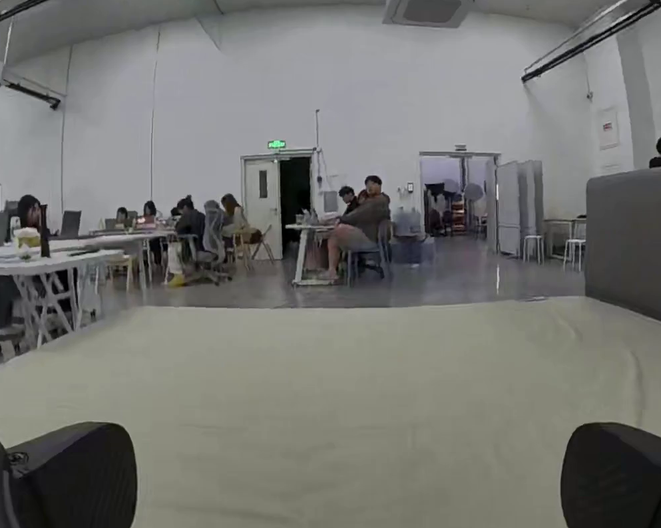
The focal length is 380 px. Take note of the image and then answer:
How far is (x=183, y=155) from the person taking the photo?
278.78 inches

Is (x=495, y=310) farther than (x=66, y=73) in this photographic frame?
No

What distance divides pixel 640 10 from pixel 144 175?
9238mm

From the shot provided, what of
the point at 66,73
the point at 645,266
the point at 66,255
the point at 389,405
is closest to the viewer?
the point at 389,405

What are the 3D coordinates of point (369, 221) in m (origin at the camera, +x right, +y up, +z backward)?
(0.440, 0.489, -4.288)

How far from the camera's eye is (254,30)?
22.172 ft

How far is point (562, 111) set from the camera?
695.0cm

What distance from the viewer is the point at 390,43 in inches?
268.36

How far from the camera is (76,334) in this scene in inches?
43.40

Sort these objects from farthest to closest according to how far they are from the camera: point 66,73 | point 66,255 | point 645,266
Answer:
point 66,73 → point 66,255 → point 645,266

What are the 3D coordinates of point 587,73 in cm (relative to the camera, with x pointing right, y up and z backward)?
(598.1, 437.7, -672.4)

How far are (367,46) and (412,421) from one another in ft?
25.56

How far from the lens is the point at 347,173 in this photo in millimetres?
7171

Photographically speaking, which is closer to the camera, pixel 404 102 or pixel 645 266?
pixel 645 266

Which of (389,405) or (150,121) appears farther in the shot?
(150,121)

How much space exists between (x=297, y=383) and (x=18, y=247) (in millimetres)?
1798

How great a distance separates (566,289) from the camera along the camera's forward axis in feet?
12.74

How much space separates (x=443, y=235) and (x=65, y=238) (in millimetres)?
7072

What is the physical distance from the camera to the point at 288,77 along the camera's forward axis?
6910mm

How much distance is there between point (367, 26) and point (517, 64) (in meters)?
3.38

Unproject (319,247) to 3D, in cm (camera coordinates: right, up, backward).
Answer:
(-14.2, 21.5, -500.8)

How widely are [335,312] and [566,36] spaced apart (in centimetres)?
938.9

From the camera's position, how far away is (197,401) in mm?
714
